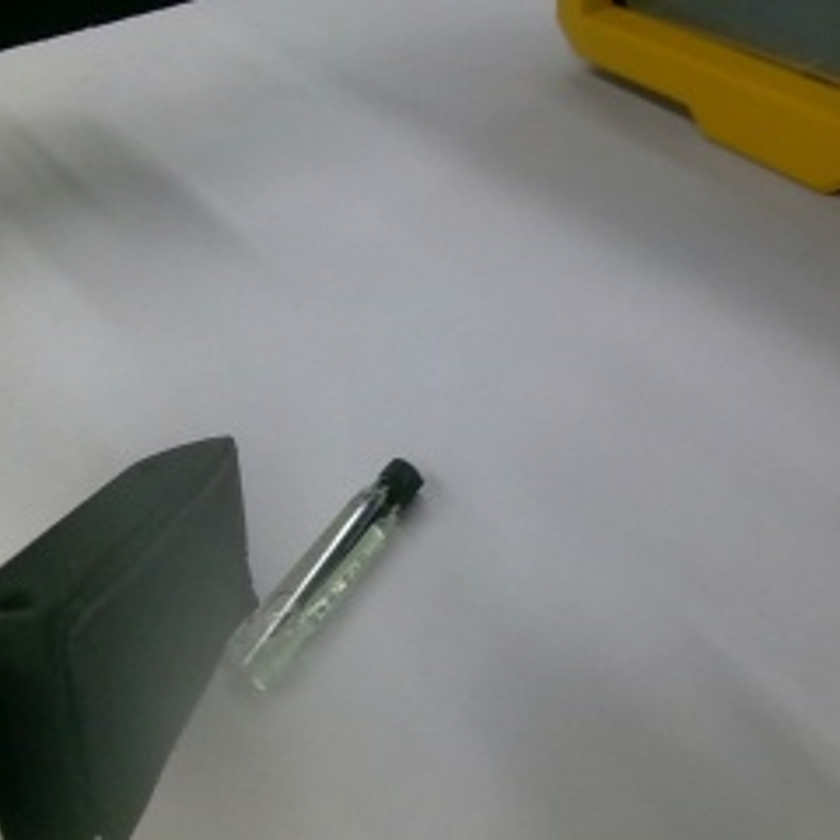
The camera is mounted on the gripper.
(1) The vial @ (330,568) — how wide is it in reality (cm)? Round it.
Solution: 1 cm
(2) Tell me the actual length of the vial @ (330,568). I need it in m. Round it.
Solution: 0.05 m
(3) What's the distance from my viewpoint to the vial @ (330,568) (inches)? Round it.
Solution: 6 in
